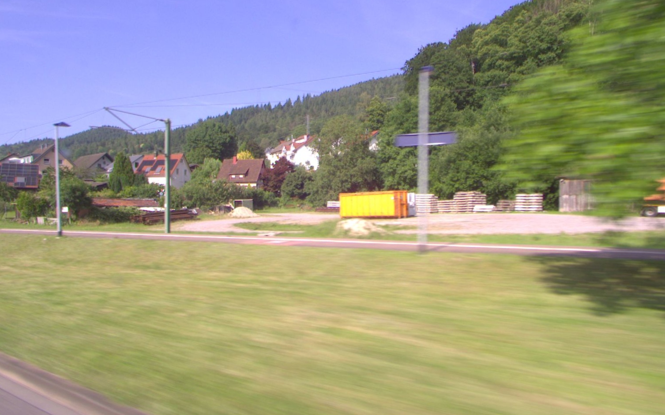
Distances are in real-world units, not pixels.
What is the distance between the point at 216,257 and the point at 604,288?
991 centimetres

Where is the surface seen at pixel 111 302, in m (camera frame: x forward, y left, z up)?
(7.20, 3.69, -1.52)

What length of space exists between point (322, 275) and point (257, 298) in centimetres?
304

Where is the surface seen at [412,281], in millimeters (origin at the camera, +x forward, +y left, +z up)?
(9592, -1789, -1595)

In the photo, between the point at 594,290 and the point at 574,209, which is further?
the point at 574,209

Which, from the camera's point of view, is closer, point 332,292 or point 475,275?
point 332,292

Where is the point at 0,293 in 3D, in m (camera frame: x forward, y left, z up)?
(8.00, 6.14, -1.53)

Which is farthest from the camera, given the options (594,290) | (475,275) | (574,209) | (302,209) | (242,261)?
(302,209)

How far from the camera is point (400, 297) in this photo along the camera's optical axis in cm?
821

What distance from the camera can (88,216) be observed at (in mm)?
46801

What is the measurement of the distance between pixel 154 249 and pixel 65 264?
113 inches

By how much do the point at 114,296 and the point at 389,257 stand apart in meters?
6.32

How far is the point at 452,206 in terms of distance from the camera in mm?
58103

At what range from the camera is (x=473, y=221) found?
35.9 metres

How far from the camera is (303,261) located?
11622 millimetres

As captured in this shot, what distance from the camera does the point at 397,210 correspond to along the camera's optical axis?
41154 millimetres

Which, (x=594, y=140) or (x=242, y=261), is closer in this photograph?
(x=594, y=140)

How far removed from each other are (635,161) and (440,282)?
538 cm

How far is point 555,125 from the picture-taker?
17.8ft

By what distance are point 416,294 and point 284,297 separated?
2.61 metres

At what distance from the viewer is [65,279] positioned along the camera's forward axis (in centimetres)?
1045

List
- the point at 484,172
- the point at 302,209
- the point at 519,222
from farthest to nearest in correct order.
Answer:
the point at 302,209
the point at 484,172
the point at 519,222

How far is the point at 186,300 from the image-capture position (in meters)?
7.48
